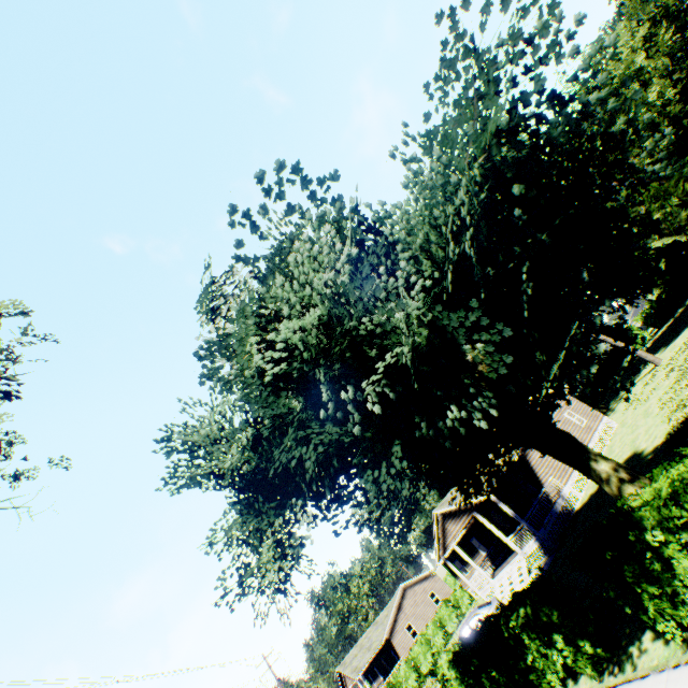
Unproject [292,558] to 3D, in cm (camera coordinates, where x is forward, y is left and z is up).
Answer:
(859, 128, -536)

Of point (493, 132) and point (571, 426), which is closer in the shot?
point (493, 132)

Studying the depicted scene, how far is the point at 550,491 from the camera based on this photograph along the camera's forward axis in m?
24.8

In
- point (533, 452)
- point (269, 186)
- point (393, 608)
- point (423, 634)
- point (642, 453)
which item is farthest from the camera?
point (393, 608)

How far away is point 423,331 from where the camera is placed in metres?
5.82

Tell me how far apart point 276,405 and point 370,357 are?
2.63 m

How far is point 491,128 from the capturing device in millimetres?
4906

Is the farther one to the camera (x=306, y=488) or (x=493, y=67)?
(x=306, y=488)

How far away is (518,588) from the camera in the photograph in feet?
69.9

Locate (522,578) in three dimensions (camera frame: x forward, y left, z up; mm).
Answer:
(21359, -11114, -14584)

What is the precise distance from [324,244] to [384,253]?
160cm

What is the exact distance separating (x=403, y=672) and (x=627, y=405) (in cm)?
3129

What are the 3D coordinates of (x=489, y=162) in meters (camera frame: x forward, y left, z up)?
(6.30, -2.67, 3.32)

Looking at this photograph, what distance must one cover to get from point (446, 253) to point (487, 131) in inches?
90.8

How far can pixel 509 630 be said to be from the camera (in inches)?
402

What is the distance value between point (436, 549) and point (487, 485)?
20952mm

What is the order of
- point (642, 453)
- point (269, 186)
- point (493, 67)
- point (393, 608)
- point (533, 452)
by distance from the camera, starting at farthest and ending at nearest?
point (393, 608) → point (533, 452) → point (642, 453) → point (269, 186) → point (493, 67)

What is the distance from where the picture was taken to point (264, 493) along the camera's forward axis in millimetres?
8891

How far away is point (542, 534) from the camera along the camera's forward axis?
2086cm

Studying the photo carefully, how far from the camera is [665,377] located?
24.0m

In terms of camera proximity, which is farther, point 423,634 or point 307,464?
point 423,634

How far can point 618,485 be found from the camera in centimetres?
813

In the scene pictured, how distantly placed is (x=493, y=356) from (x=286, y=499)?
6.36 metres
